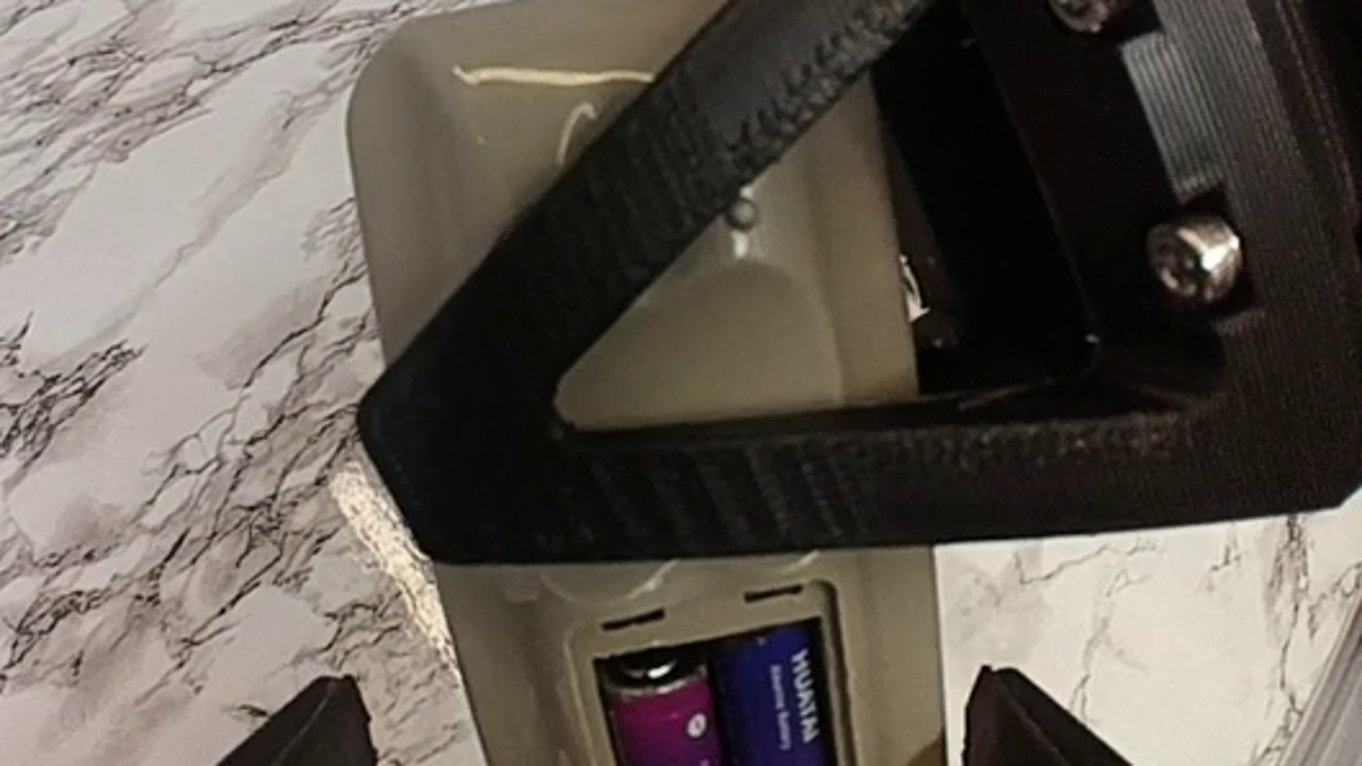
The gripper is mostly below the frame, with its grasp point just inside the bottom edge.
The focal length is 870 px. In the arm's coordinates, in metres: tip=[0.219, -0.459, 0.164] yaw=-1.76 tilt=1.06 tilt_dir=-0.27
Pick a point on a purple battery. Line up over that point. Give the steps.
Purple battery: pixel (656, 695)
Spot straight below the gripper: (667, 729)
Error right in the image ≈ -0.004 m
Error up in the image ≈ 0.001 m
Image right, in the arm's axes = (cos(yaw), sin(yaw)) = (cos(-1.76), sin(-1.76)) = (-0.188, -0.982)
Image up, in the arm's axes = (-sin(yaw), cos(yaw)) = (0.982, -0.188)
Move = error right × image right + error up × image up = -0.004 × (-0.188, -0.982) + 0.001 × (0.982, -0.188) = (0.002, 0.004) m
New position = tip + move = (0.219, -0.459) + (0.002, 0.004) = (0.221, -0.455) m
Length of the move = √(0.002² + 0.004²) = 0.004 m
Lined up already (within 0.02 m)? 0.004 < 0.02, so yes
